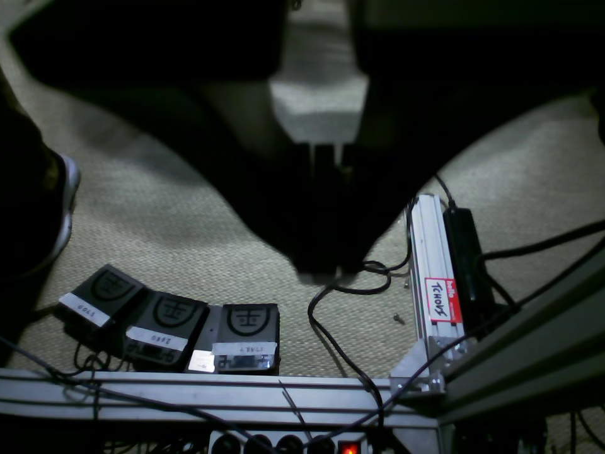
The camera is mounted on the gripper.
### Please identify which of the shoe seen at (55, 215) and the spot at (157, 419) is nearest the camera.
spot at (157, 419)

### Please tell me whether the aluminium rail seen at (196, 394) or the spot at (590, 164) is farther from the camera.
spot at (590, 164)

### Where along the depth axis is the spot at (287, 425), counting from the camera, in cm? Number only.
45.0

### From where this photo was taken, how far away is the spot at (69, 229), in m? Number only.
0.709

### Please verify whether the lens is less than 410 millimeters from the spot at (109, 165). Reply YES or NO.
NO

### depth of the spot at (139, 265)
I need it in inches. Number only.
26.1

